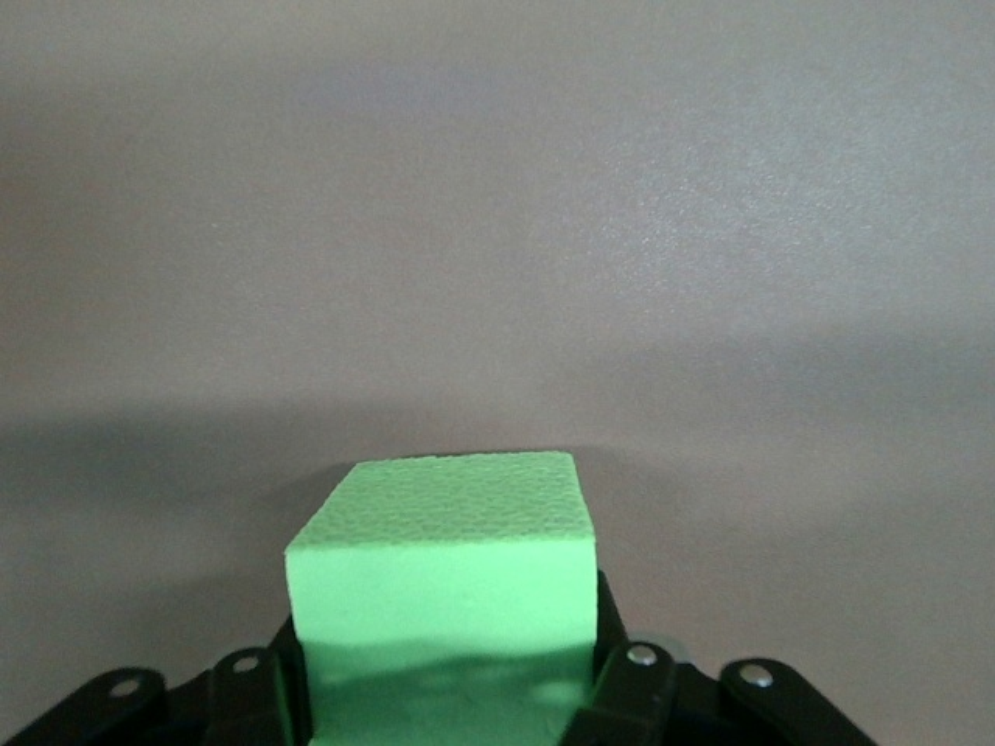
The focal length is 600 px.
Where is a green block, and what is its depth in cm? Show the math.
Location: (443, 574)
Edges: (291, 599), (596, 599)
Span in the image = 596 − 291 = 305 px
Real span ≈ 6.0 cm
Depth = focal length × real span / span in the image = 600 × 6.0 / 305 = 11.8 cm
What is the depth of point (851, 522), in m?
0.19
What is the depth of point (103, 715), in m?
0.10
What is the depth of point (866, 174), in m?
0.18
